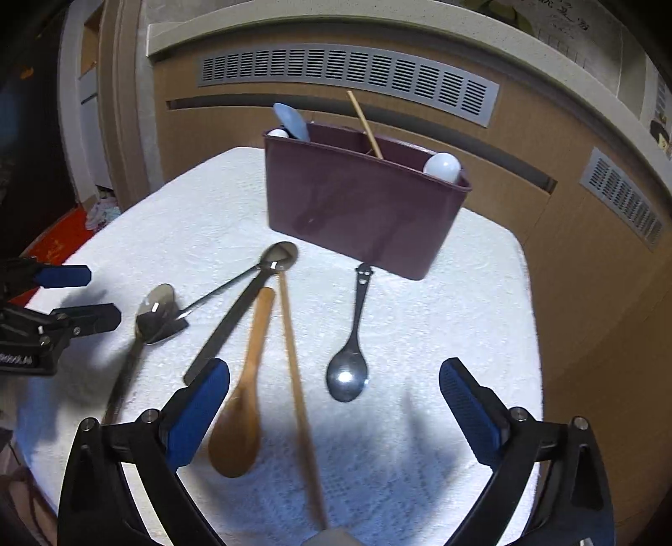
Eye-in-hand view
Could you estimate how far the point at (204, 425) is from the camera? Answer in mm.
approx. 76 millimeters
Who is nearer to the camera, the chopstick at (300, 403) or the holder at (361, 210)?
the chopstick
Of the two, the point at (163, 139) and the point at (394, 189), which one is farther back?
the point at (163, 139)
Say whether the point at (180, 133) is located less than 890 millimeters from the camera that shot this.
yes
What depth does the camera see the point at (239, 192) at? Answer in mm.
approx. 321 millimeters
